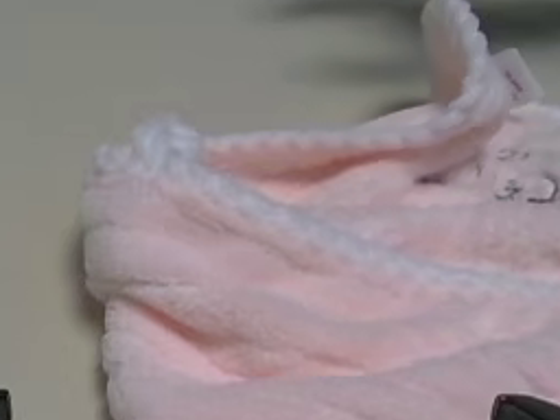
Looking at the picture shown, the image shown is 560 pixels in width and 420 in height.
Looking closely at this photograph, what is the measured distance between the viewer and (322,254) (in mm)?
253

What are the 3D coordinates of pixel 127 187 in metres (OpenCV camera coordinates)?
(-0.044, -0.006, 0.248)

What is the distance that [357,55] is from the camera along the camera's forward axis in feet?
1.400

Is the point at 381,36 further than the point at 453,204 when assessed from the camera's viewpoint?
Yes

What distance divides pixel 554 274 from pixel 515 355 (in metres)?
0.049

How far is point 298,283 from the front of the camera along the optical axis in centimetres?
25.0

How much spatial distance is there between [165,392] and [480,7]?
33.8cm

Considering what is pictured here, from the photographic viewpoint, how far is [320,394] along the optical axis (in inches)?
8.85

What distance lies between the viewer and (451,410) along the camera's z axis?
0.228 metres

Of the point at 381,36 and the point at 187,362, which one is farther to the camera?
the point at 381,36

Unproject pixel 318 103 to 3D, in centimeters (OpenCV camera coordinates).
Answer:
(1.5, -4.3, 37.9)

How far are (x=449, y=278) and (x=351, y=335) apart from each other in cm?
4.4

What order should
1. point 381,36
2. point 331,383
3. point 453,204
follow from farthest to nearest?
point 381,36 → point 453,204 → point 331,383

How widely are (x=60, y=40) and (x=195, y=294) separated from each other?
22.5 cm

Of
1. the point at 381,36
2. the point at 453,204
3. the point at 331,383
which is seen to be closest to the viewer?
the point at 331,383

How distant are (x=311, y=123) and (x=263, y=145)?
0.248 feet

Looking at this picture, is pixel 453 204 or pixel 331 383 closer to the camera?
pixel 331 383

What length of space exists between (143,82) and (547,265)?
18.8cm

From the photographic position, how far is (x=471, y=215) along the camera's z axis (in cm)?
30.1

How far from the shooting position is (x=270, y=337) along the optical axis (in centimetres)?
23.5

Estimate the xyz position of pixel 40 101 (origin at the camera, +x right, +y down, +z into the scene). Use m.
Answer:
(-0.100, -0.045, 0.360)

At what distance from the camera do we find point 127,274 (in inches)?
9.30

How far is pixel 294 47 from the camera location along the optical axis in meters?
0.429
